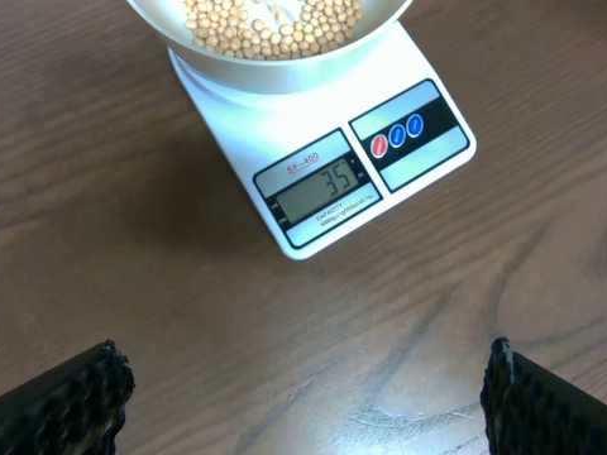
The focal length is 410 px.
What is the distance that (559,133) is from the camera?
0.301 meters

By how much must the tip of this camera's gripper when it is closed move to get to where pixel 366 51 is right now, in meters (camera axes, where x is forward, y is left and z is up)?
(0.115, -0.031, 0.124)

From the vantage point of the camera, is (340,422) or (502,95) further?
(502,95)

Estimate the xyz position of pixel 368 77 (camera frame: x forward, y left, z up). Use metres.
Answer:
(0.278, -0.044, 0.102)

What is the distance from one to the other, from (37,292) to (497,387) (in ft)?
0.906

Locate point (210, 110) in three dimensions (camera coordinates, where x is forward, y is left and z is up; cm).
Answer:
(26.7, 6.0, 7.6)

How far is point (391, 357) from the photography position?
0.267 meters

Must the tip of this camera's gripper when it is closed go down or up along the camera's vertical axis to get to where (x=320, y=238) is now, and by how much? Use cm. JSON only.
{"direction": "up", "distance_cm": 2.7}

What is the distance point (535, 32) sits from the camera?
318 mm

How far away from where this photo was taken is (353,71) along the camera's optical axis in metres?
0.237

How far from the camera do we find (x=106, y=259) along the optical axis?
27.2 centimetres

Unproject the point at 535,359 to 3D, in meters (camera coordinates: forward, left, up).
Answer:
(0.269, -0.155, -0.088)

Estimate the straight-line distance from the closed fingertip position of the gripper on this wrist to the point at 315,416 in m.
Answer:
0.184

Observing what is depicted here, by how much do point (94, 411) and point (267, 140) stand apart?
0.203 metres

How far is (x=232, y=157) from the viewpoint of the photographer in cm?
26.4

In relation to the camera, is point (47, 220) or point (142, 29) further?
point (142, 29)

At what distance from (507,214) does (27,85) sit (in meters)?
0.354

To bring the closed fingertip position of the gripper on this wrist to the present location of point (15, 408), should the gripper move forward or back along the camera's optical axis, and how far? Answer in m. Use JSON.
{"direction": "back", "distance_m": 0.028}

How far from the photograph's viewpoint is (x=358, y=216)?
0.269 m

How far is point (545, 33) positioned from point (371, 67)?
0.156m

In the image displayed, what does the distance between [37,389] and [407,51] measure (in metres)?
0.285

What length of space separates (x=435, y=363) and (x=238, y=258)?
14.7 centimetres

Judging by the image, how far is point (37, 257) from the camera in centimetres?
27.0

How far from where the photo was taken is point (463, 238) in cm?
28.3
